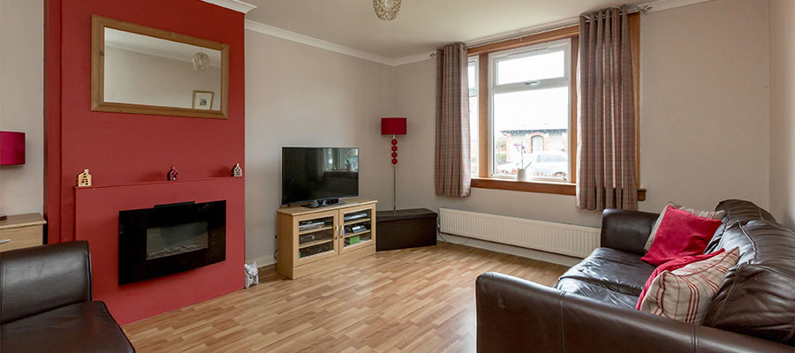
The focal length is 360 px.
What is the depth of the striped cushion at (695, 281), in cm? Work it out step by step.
Edges: (737, 247), (691, 324)
Physical size ~ 30.5 cm
Size in the image = sqrt((737 - 691)**2 + (324 - 247)**2) = 90 px
Distance from the camera = focal length * physical size / size in the image = 360 * 30.5 / 90 = 122.0 cm
